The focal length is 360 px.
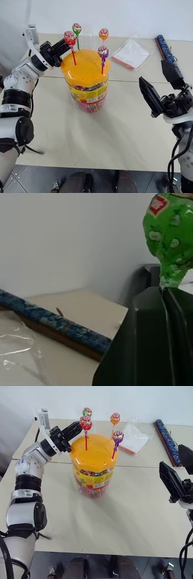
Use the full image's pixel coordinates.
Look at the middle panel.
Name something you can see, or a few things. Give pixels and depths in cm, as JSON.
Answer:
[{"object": "green lollipop", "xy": [187, 229], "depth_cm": 11.6}]

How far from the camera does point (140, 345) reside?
0.216ft

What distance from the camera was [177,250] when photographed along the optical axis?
0.118 m

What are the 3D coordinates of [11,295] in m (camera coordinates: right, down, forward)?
(-0.166, 0.012, 0.730)

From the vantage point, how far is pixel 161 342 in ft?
0.221

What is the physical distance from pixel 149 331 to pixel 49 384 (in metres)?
0.443

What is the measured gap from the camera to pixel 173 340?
7.0 cm

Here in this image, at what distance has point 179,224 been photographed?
0.115 m

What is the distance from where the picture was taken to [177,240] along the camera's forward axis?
0.118m

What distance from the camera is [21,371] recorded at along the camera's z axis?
49.7 cm

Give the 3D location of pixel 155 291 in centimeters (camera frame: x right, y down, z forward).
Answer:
(1.5, 0.0, 9.0)

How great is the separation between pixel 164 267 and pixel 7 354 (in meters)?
0.440

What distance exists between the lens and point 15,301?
0.709 m
